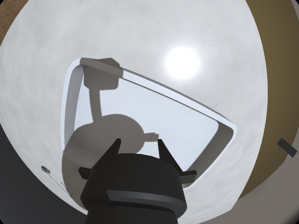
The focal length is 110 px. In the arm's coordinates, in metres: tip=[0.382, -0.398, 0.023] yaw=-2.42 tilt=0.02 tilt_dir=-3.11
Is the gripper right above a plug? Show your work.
Plug: at (45, 170)
Going straight down, the gripper lands at: (139, 133)
Offset right in the image ≈ -0.283 m
Offset up in the image ≈ -0.144 m
Image right, in the arm's axes = (cos(yaw), sin(yaw)) = (cos(-2.42), sin(-2.42)) = (-0.751, -0.661)
Image up, in the arm's axes = (-sin(yaw), cos(yaw)) = (0.661, -0.751)
Move = offset right · image right + offset up · image up = -0.283 · (-0.751, -0.661) + (-0.144) · (0.661, -0.751) = (0.117, 0.295) m
New position = tip + move = (0.382, -0.398) + (0.117, 0.295) = (0.499, -0.103) m
Length of the move = √(0.117² + 0.295²) = 0.317 m
Lined up (within 0.02 m)? 0.317 ≥ 0.02, so no
